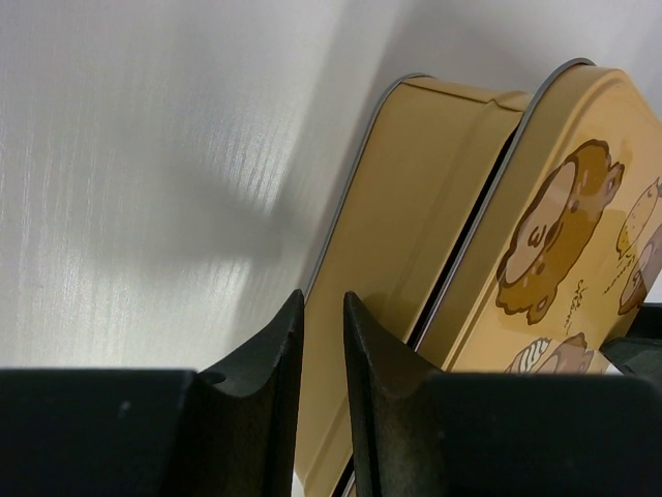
A string stretched from the spot at pixel (204,254) to the spot at pixel (134,314) would measure 1.3 in.
In camera coordinates, the spot at pixel (539,332) has a depth of 6.2 in.
The spot at pixel (389,316) sits 5.4 in from the camera.
Judging by eye, the spot at pixel (204,254) is 5.7 in from the camera.
The range offset of the spot at pixel (134,314) beyond the spot at pixel (491,100) is 0.9 in.
The spot at pixel (560,281) has a depth from the camera of 5.8 in.
The 3D distance between the spot at pixel (491,100) and the spot at pixel (293,183) comes to 2.8 in.
The camera sees the spot at pixel (293,183) at a depth of 5.9 in.
